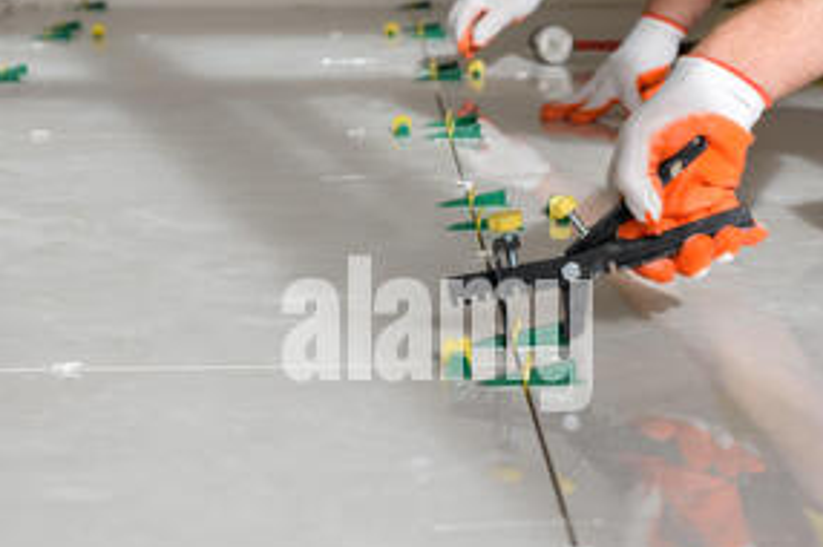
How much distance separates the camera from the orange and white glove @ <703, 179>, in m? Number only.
1.85
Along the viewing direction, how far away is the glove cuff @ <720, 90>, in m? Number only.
1.84
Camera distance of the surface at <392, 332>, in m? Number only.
1.86
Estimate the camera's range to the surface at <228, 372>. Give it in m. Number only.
1.77
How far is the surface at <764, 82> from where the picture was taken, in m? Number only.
1.86
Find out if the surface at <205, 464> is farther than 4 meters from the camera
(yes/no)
No.
